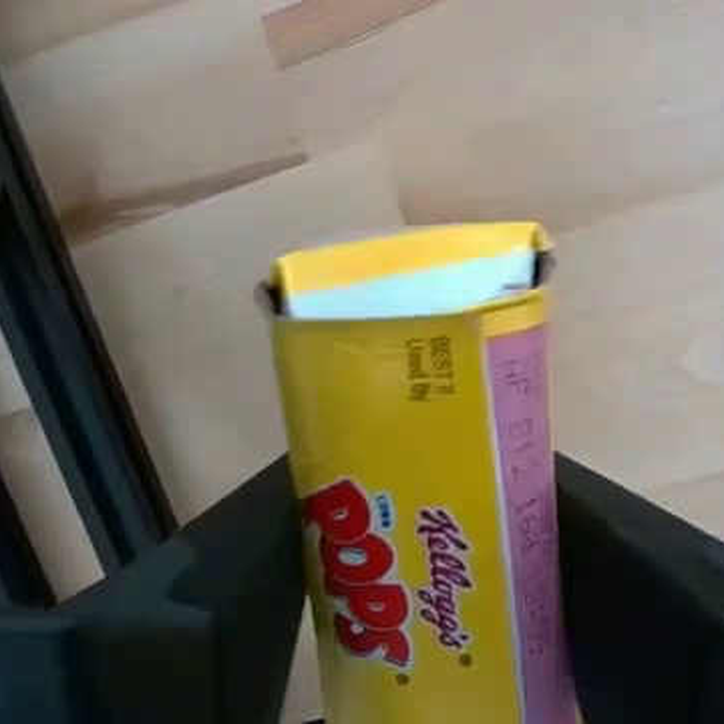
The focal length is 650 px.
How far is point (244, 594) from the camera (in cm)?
6.6
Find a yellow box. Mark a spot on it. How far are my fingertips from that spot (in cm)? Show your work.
Where the fingertips would meet: at (430, 481), depth ≈ 11.0 cm
Yellow box: at (409, 320), depth ≈ 7.7 cm
Ahead = object depth − fingertip depth = 7.7 − 11.0 = -3.3 cm
Right of the fingertips ≈ -0.6 cm
Down from the fingertips ≈ -2.5 cm
Distance = √(ahead² + right² + down²) = √((-3.3)² + (-0.6)² + (-2.5)²) = 4.2 cm
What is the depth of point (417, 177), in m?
0.202
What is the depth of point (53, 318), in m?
0.203
